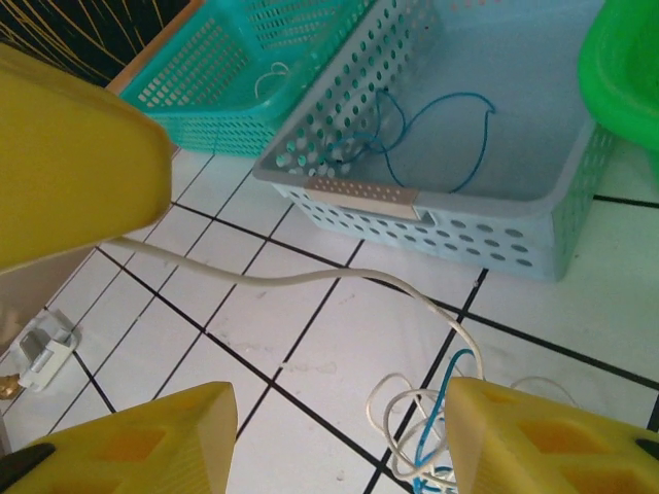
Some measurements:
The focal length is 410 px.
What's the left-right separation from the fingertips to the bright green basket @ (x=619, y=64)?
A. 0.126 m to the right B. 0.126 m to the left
A. 0.126 m to the right
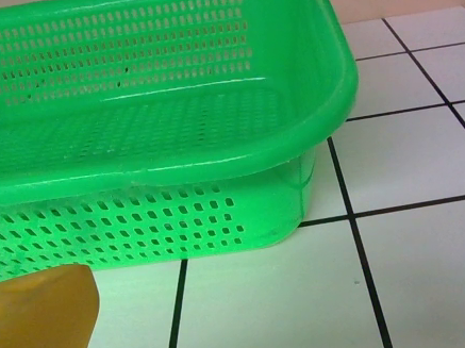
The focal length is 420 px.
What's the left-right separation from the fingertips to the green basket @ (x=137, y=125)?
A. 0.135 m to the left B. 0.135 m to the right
A. 0.135 m to the left
